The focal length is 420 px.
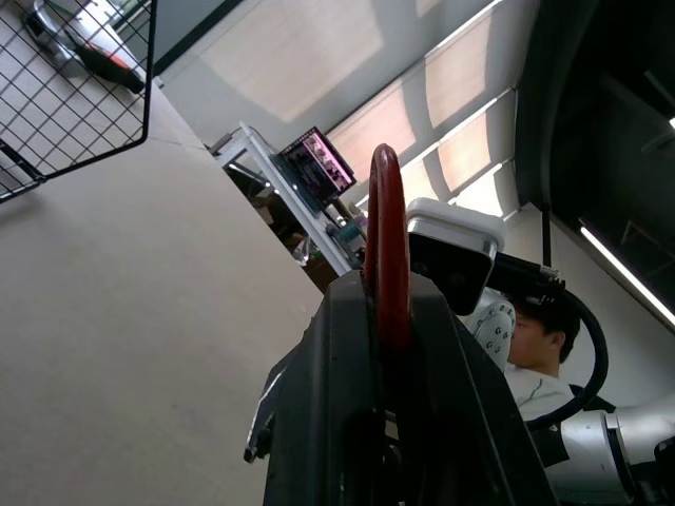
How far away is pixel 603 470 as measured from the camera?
0.295 m

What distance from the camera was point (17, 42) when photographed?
352 mm

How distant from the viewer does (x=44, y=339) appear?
0.196 meters

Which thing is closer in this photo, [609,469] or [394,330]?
[394,330]

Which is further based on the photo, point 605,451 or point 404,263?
point 605,451

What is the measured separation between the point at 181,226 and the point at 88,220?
0.122 m

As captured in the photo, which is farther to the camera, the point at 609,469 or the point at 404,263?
the point at 609,469

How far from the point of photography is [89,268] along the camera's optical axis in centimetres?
25.6

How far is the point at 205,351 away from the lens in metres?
0.303

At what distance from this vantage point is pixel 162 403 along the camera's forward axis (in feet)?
0.767

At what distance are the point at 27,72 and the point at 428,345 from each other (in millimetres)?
407

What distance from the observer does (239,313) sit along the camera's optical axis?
15.36 inches

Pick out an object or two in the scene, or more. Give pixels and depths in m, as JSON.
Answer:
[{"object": "person", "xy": [538, 337], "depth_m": 0.931}]

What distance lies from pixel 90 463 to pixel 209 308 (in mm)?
181

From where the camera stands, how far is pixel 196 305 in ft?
1.102

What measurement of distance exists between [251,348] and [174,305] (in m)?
0.084

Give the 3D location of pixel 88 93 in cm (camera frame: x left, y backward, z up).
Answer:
(24.6, -40.9, 16.0)

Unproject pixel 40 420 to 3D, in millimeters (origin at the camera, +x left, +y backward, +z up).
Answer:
(121, -168, -67)
